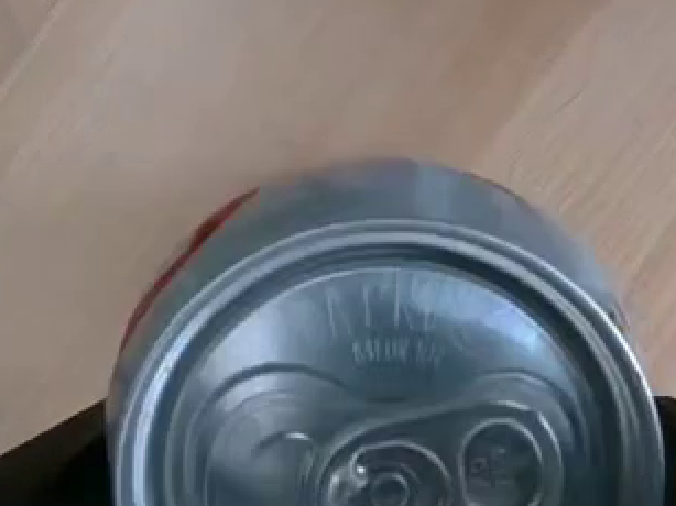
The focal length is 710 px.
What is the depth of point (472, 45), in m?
0.182
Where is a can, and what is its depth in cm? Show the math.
Position in the image: (386, 443)
Edge pixels: (111, 426), (657, 426)
Size in the image = 657 − 111 = 546 px
Real size ≈ 6.2 cm
Distance from the camera = focal length × real size / size in the image = 710 × 6.2 / 546 = 8.1 cm
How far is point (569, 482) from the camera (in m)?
0.084
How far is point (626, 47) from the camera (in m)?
0.183
